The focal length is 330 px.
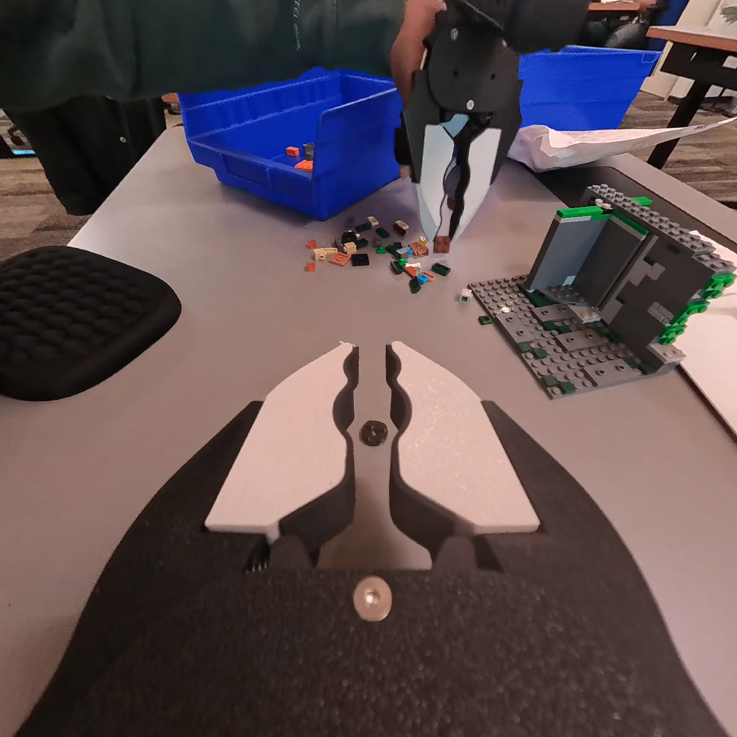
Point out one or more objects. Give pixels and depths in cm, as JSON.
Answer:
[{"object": "half-built model", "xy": [616, 290], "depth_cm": 24.2}, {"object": "grey table", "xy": [243, 315], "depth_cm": 26.9}]

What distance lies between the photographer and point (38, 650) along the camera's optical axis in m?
0.135

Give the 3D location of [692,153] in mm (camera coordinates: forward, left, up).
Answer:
(2596, -2588, 1715)

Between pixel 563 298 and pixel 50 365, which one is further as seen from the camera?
pixel 563 298

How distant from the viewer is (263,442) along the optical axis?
82 mm

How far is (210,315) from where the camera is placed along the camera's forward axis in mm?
268

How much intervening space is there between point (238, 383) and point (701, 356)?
13.05 inches

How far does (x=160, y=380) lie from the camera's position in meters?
0.225

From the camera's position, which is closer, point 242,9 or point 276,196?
point 242,9

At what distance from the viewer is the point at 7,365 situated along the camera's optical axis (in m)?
0.209

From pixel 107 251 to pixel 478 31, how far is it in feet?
1.212

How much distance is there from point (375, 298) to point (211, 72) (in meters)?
0.218

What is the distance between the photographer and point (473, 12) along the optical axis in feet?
0.662

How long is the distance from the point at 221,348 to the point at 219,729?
234 mm

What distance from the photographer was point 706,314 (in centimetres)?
26.6

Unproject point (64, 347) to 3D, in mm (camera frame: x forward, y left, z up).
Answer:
(218, 200, 13)

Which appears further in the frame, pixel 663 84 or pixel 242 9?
pixel 663 84

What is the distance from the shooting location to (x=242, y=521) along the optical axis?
6.4 cm
